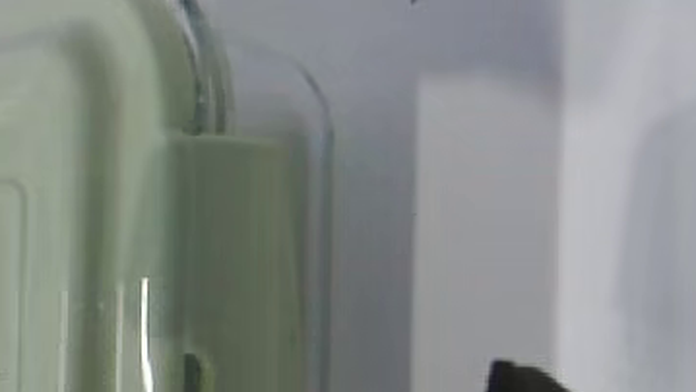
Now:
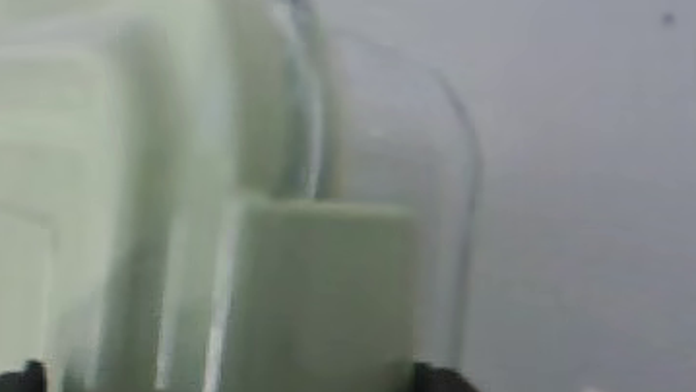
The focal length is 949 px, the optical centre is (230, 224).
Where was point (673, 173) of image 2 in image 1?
[436, 111]
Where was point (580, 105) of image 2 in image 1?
[375, 73]
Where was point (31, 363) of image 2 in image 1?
moved
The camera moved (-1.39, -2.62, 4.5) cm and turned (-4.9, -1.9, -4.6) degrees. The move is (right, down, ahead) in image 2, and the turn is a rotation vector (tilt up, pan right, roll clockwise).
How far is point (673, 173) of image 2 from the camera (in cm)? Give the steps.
Match in image 1: (436, 111)
Lens distortion: small
Without the rotation = (436, 111) rotated by (4.9, 1.9, 4.6) degrees = (484, 45)
Disparity in x = 484 - 673 = -189 px
Pixels from centre = 484 - 230 = 254 px
Depth = (focal length · move right - pixels from centre · move ahead) / disparity = (949 · (-1.39) - 254 · 4.5) / (-189) = (-1319.11 - 1143) / (-189) = -2462.11 / (-189) = 13.0 cm
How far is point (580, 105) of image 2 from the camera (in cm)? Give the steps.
Match in image 1: (375, 73)
Lens distortion: small
Without the rotation = (375, 73) rotated by (4.9, 1.9, 4.6) degrees = (425, 1)
Disparity in x = 425 - 580 = -155 px
Pixels from centre = 425 - 230 = 195 px
Depth = (focal length · move right - pixels from centre · move ahead) / disparity = (949 · (-1.39) - 195 · 4.5) / (-155) = (-1319.11 - 877.5) / (-155) = -2196.61 / (-155) = 14.2 cm
